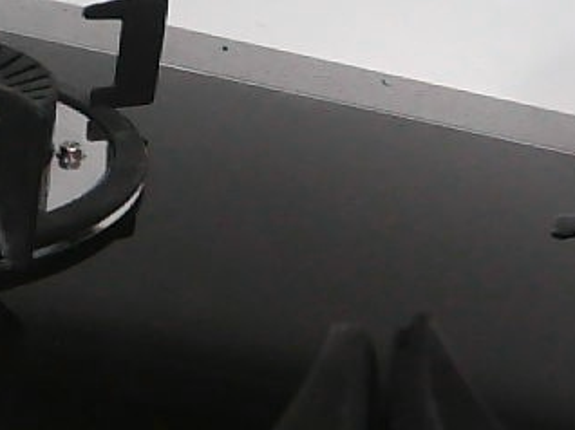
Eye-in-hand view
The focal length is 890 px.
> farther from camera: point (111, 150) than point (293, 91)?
nope
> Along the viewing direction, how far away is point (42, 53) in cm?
47.0
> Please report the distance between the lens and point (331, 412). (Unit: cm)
9.1
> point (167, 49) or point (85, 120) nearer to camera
point (85, 120)
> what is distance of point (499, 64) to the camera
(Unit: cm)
55.5
